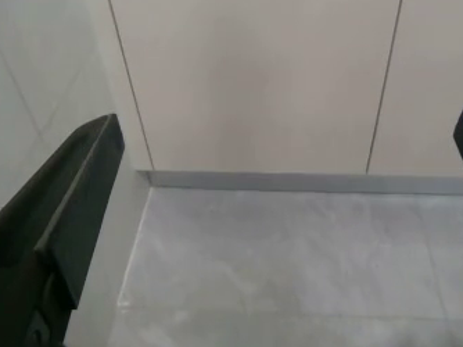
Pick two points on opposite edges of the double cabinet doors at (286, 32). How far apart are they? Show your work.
Actual size: about 37.0 cm
Opposite edges: (119, 32), (392, 32)
Size in the image = 392 - 119 = 273 px
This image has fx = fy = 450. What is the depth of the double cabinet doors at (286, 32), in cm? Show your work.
Depth = focal length * actual size / size in the image = 450 * 37.0 / 273 = 61.0 cm
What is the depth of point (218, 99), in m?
0.689
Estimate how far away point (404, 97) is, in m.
0.684
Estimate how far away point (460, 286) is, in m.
0.767
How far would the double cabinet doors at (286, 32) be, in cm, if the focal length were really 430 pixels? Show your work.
Depth = focal length * actual size / size in the image = 430 * 37.0 / 273 = 58.3 cm
